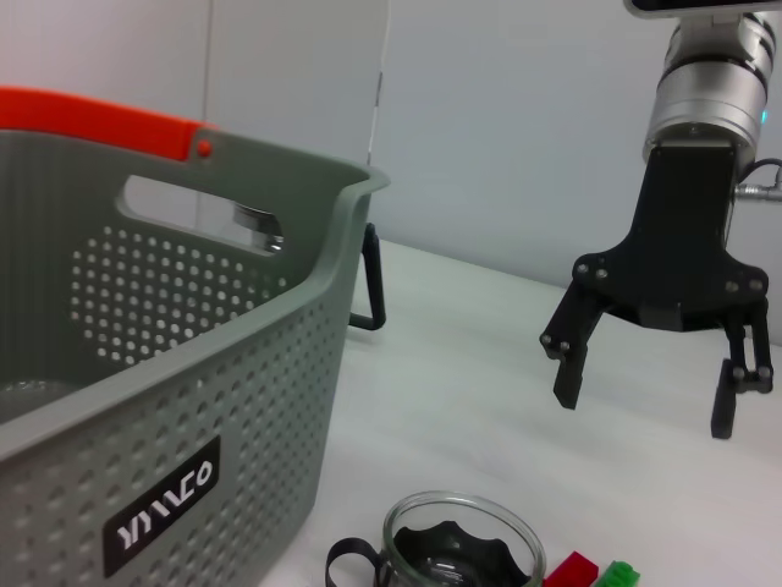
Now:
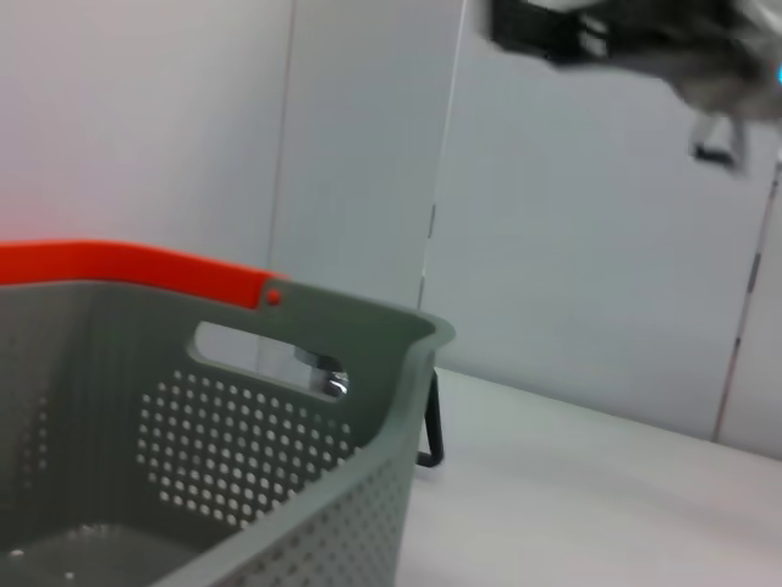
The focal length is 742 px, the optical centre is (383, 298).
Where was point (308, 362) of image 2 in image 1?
[248, 226]
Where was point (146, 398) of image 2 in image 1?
[76, 254]
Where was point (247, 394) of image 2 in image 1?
[181, 250]
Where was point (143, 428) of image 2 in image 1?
[76, 285]
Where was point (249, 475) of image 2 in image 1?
[187, 330]
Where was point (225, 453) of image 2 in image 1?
[161, 309]
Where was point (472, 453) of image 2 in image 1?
[413, 319]
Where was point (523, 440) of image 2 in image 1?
[463, 308]
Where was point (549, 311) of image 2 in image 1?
[494, 183]
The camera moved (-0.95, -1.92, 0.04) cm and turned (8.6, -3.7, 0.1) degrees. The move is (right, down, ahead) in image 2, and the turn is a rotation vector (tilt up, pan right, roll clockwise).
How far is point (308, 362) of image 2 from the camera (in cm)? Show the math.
Same point in image 1: (248, 226)
Lens distortion: small
With the camera's turn undone = (248, 226) rotated by (-8.6, 3.7, -0.1) degrees = (297, 338)
Shift in y = 338 − 362 = -24 px
Pixels from centre = 338 − 298 = 40 px
Depth = (focal length × move down − pixels from centre × move ahead) ÷ shift = (742 × (-1.92) − 40 × 0.04) ÷ (-24) = (-1424.64 − 1.6) ÷ (-24) = -1426.24 ÷ (-24) = 59.4 cm
